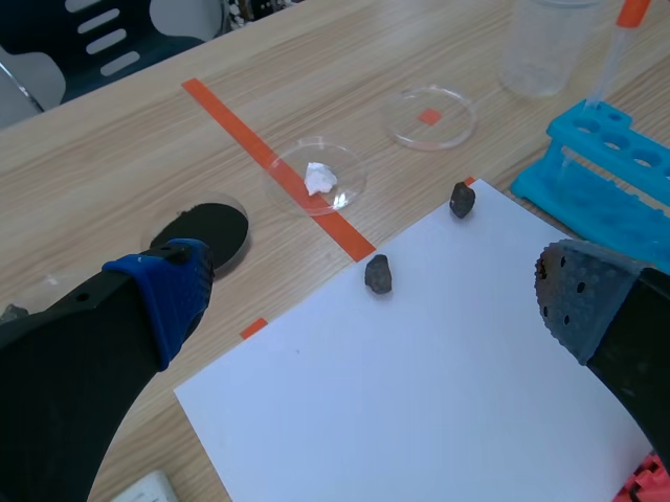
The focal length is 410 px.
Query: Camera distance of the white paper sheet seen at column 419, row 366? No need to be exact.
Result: 11 in
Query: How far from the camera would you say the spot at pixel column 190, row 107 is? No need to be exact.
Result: 18 in
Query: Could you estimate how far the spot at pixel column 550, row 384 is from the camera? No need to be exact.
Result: 10 in
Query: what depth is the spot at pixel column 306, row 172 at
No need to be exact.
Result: 15 in
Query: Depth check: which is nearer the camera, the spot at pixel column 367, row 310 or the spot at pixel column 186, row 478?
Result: The spot at pixel column 186, row 478
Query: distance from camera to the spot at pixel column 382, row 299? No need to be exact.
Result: 12 in
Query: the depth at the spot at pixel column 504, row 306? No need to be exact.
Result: 11 in
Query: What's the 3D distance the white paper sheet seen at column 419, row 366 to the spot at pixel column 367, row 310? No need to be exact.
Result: 2 in
